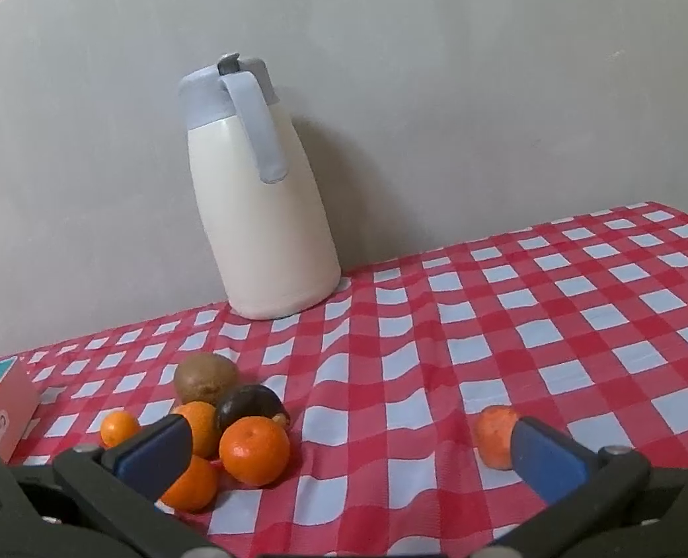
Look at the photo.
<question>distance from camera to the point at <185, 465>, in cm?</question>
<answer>I'd say 12.1 cm.</answer>
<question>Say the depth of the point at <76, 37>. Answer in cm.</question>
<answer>Somewhere near 52.0 cm.</answer>
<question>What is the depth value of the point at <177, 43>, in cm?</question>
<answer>About 52.6 cm from the camera.</answer>
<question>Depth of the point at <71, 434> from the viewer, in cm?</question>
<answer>Looks like 37.3 cm.</answer>
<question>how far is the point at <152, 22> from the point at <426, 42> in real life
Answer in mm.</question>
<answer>Looks like 333 mm.</answer>
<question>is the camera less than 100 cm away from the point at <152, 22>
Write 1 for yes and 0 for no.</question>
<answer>1</answer>
